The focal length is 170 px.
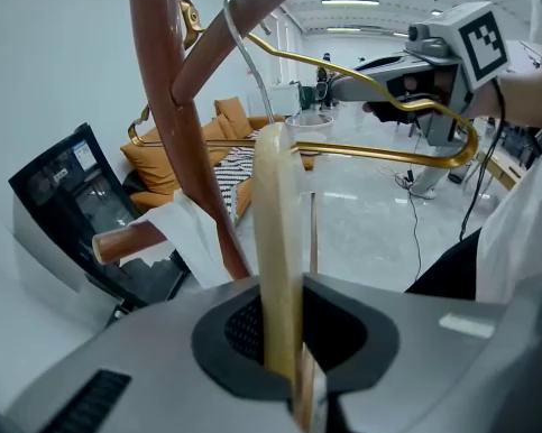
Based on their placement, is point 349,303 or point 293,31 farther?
point 293,31

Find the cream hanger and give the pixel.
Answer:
(273,229)

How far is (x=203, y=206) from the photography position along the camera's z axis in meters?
0.143

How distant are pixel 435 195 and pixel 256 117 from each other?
230.3 centimetres

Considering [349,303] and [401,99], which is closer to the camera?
[349,303]

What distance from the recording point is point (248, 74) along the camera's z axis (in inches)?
75.83

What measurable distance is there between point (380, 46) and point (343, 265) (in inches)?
240.45

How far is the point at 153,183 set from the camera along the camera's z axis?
3.309 feet

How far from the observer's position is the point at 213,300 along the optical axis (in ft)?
0.266

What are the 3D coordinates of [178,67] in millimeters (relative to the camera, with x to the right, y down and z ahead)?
(-59, -88, 74)

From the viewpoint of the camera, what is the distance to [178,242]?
0.363ft

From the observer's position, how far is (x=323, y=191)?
1.577 m

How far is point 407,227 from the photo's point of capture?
1132mm

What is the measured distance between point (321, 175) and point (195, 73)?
5.987 ft

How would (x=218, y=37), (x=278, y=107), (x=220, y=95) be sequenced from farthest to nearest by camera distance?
(x=278, y=107) → (x=220, y=95) → (x=218, y=37)

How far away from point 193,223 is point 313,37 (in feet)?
22.346

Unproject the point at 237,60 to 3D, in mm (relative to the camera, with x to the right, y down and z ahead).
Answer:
(-491, -2027, 1655)

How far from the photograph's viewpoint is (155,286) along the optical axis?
99.2 centimetres
